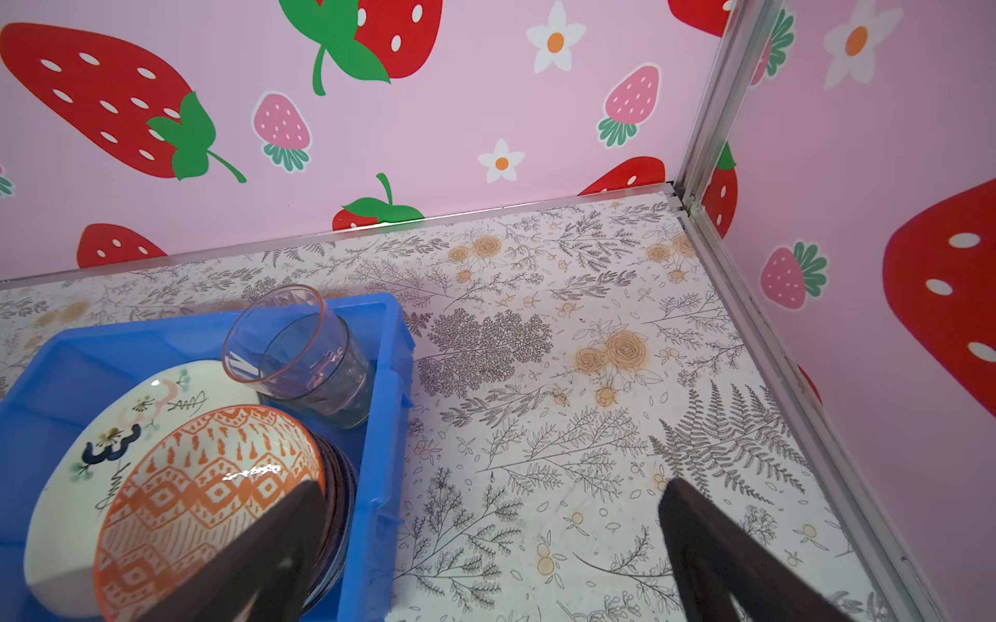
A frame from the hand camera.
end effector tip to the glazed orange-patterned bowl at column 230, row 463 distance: 251 mm.
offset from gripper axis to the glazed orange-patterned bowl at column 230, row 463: 186 mm left and 121 mm down.
